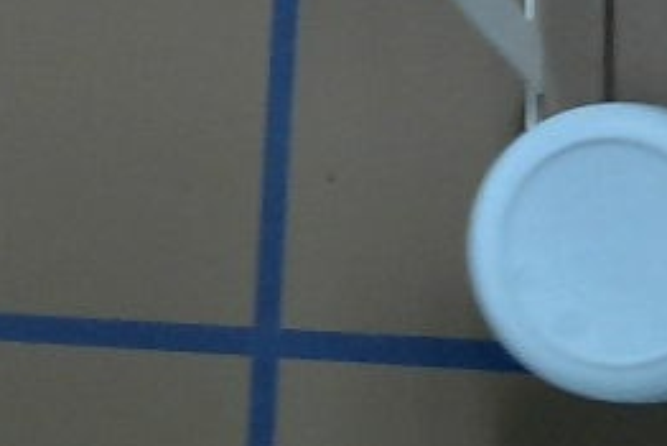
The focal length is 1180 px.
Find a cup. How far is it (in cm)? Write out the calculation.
Pixel: (622, 230)
Endpoints: (624, 103), (624, 401)
Size in pixels = 401 - 103 = 298 px
True size ≈ 5.7 cm
Depth = focal length * true size / size in pixels = 1180 * 5.7 / 298 = 22.6 cm
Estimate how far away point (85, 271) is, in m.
0.423
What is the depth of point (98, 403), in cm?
41.4
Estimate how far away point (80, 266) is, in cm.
42.3
